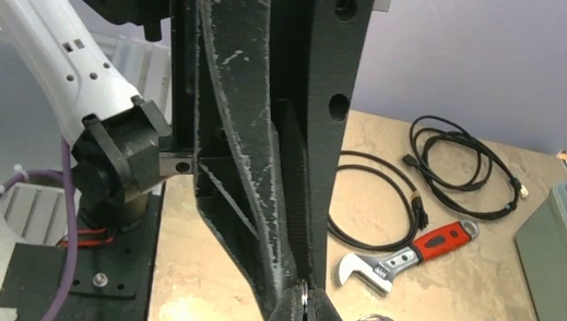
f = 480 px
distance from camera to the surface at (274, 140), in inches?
6 in

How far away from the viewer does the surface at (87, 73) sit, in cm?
43 cm

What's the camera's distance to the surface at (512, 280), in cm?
64 cm

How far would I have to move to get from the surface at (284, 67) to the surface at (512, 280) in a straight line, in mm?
610 mm

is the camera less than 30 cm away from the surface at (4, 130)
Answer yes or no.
no

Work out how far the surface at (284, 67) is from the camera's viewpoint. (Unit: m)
0.17 m

